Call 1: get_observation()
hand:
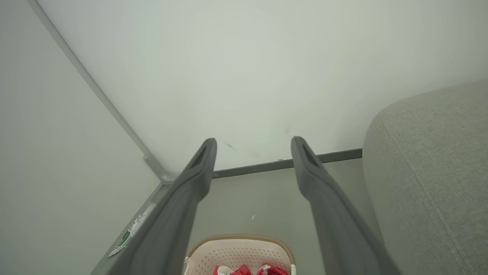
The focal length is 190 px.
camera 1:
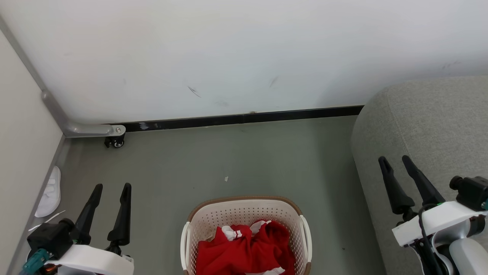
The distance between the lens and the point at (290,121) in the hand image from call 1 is 67.4 centimeters.
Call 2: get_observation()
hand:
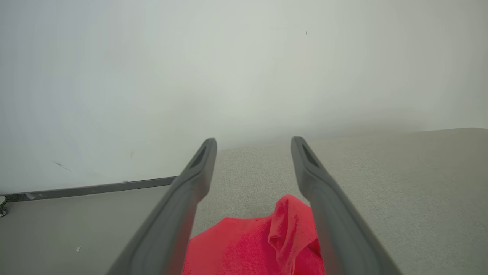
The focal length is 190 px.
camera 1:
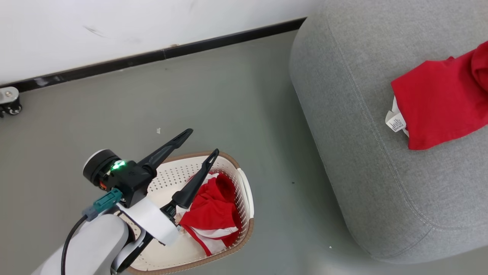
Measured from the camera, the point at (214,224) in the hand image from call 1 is 72.2 centimeters away.
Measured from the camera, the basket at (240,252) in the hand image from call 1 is 50.7 centimeters away.
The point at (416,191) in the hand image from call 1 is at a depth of 23.9 centimeters.
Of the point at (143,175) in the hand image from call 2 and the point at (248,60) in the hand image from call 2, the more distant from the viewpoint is the point at (143,175) in the hand image from call 2.
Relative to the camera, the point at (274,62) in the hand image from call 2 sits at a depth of 52.4 centimeters.
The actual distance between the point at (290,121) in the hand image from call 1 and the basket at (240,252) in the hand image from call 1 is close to 44.4 centimeters.
